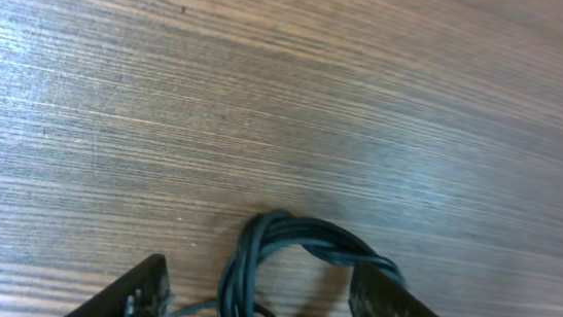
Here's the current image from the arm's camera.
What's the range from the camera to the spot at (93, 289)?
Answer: 0.154 m.
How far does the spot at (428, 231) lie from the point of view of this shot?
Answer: 0.203 m.
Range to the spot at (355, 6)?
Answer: 0.176 m.
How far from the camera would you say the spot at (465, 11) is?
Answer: 0.194 m.
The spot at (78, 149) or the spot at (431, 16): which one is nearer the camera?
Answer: The spot at (78, 149).
